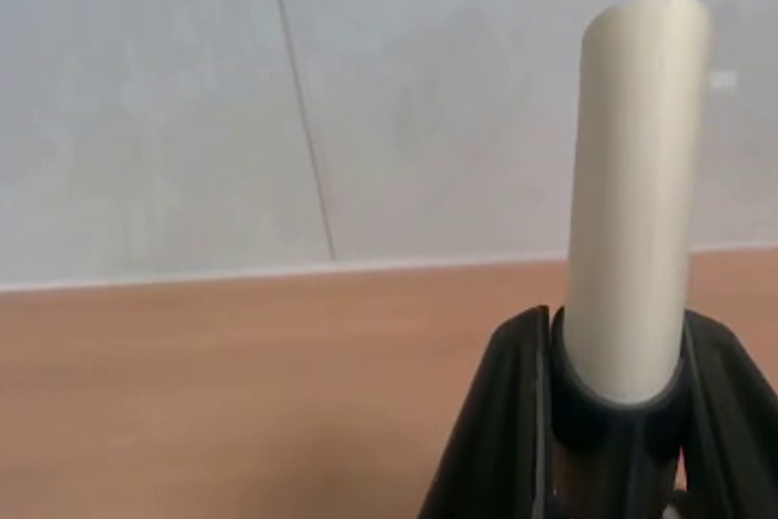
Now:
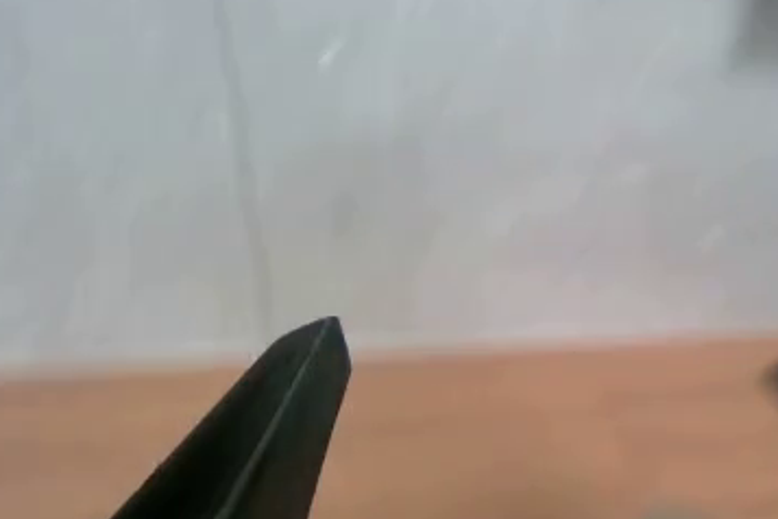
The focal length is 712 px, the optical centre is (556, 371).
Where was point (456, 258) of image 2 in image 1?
[527, 164]
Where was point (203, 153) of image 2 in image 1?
[254, 53]
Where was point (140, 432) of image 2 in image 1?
[204, 350]
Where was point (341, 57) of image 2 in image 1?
out of view
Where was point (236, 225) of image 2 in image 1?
[294, 133]
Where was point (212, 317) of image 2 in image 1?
[278, 233]
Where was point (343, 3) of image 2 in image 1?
out of view
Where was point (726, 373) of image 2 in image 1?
out of view
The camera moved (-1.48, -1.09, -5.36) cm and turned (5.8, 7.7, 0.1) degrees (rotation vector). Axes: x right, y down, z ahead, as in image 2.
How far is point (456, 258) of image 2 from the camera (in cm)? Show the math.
In image 1: (527, 164)
Lens distortion: small
With the camera's turn undone = (527, 164) rotated by (-5.8, -7.7, -0.1) degrees = (432, 238)
Parallax in x = 432 - 456 = -24 px
Pixels from centre = 432 - 556 = -124 px
Depth = (focal length × move right - pixels from centre × move ahead) / parallax = (712 × (-1.48) - (-124) × (-5.36)) / (-24) = (-1053.76 - 664.64) / (-24) = -1718.4 / (-24) = 71.6 cm
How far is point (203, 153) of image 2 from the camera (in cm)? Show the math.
In image 1: (254, 53)
Lens distortion: small
With the camera's turn undone = (254, 53) rotated by (-5.8, -7.7, -0.1) degrees = (148, 118)
Parallax in x = 148 - 203 = -55 px
Pixels from centre = 148 - 556 = -408 px
Depth = (focal length × move right - pixels from centre × move ahead) / parallax = (712 × (-1.48) - (-408) × (-5.36)) / (-55) = (-1053.76 - 2186.88) / (-55) = -3240.64 / (-55) = 58.9 cm
